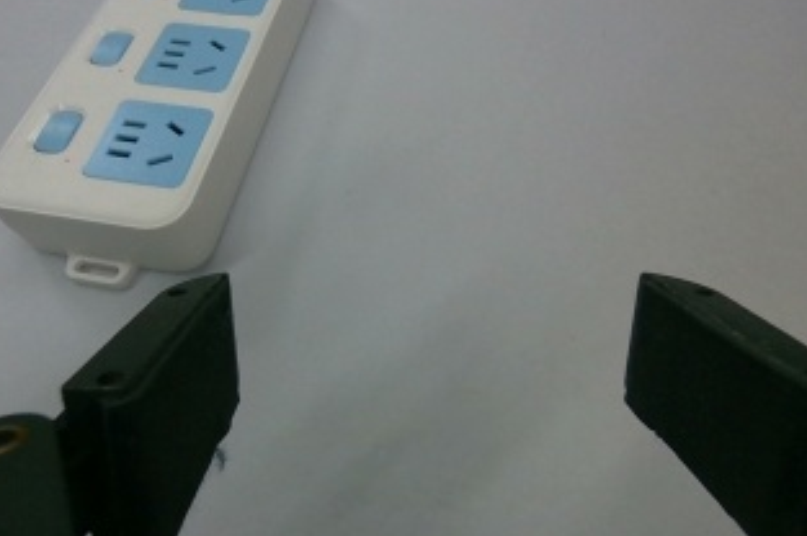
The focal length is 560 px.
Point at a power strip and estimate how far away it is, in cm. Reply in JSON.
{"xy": [114, 173], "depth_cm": 17.6}
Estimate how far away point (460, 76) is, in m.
0.253
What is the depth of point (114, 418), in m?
0.065
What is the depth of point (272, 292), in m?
0.194
